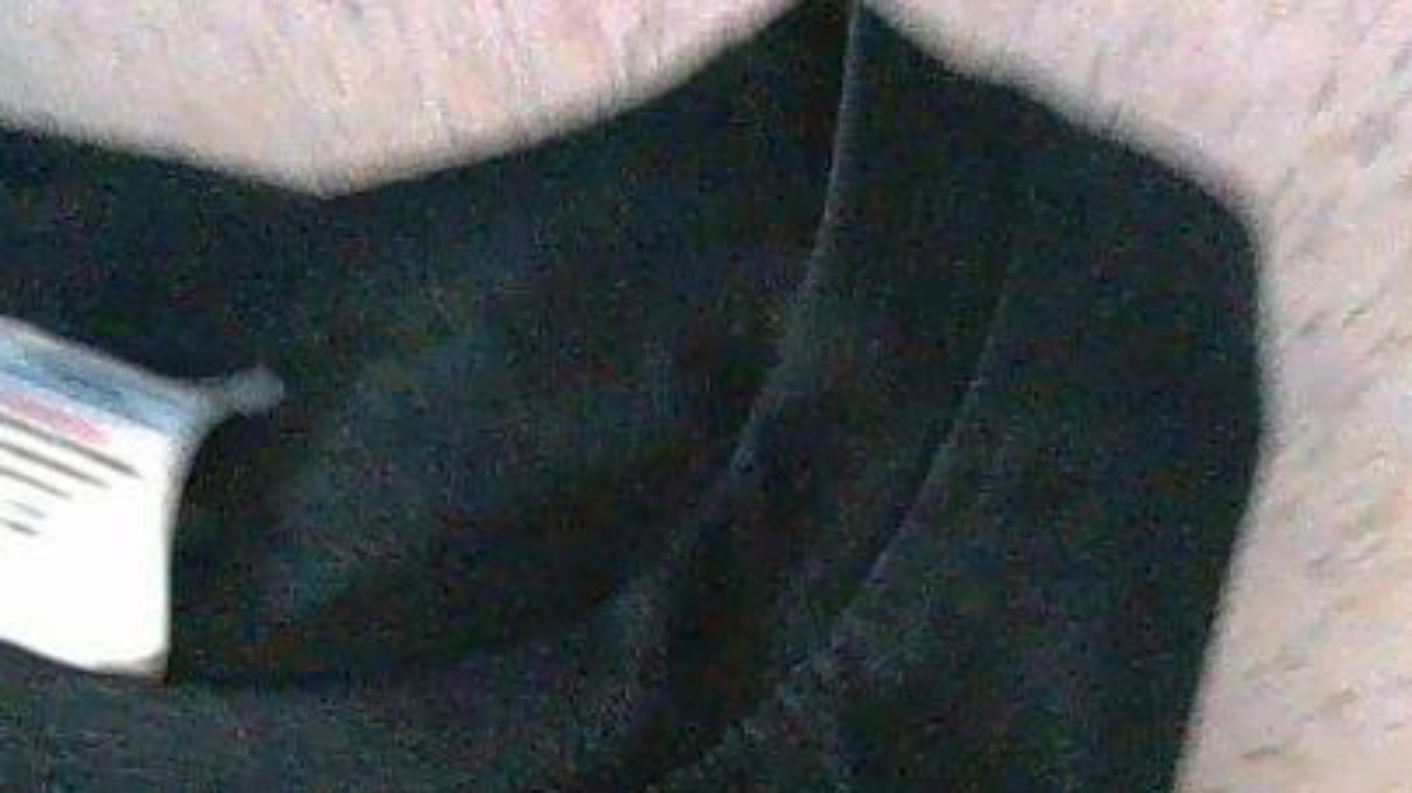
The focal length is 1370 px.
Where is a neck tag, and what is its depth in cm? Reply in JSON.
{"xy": [33, 455], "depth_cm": 13.8}
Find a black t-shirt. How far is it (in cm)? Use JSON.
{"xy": [662, 731], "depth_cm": 13.7}
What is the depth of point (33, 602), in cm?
14.5
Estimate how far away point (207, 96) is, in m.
0.21
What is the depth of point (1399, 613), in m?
0.17
